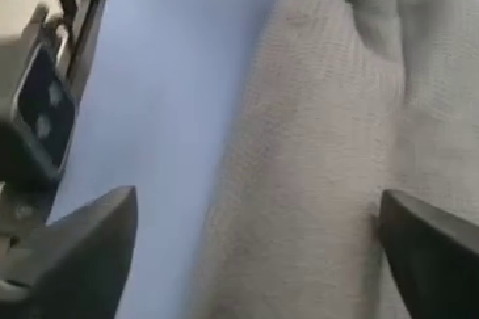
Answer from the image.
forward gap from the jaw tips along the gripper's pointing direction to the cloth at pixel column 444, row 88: 110 mm
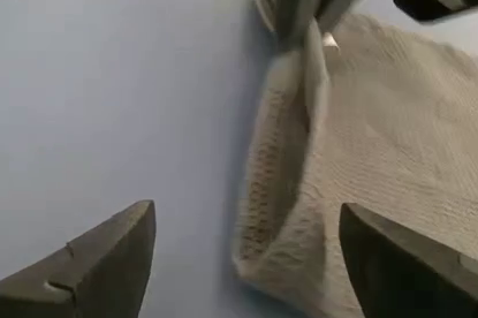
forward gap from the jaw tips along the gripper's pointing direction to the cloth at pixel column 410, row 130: 101 mm
